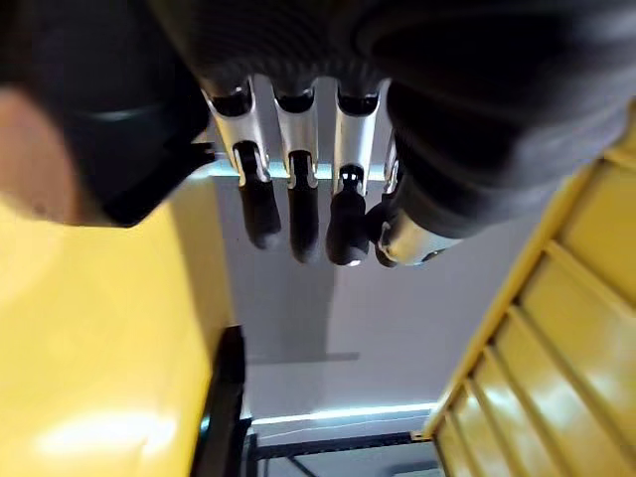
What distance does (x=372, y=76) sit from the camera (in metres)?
0.071

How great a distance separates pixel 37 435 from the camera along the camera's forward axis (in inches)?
6.62

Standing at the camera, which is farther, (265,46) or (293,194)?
(293,194)

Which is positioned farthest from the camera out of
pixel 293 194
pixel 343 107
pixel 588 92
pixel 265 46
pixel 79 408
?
pixel 79 408

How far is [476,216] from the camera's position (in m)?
0.068

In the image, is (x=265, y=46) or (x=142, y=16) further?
(x=142, y=16)

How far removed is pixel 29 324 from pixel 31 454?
0.232ft

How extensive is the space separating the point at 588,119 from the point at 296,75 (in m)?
0.056

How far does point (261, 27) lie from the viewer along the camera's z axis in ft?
0.197

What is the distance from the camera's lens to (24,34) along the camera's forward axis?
109 mm

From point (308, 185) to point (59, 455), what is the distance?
220mm

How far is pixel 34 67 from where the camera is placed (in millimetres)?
115

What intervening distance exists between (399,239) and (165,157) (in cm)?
13.1

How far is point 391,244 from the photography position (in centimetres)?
11.0

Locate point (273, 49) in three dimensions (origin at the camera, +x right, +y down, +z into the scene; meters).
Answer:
(-0.011, -0.044, 0.065)

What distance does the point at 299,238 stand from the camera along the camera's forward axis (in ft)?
0.498

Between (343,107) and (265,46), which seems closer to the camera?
(265,46)

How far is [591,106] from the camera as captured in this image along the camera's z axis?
0.043 meters

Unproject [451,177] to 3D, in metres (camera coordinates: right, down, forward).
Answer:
(0.026, -0.016, 0.064)

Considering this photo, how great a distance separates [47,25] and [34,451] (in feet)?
0.675

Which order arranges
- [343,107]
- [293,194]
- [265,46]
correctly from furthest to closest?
[293,194]
[343,107]
[265,46]

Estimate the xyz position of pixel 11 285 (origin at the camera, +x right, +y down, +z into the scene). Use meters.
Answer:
(-0.153, 0.014, 0.150)

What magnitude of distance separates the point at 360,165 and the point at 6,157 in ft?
0.514
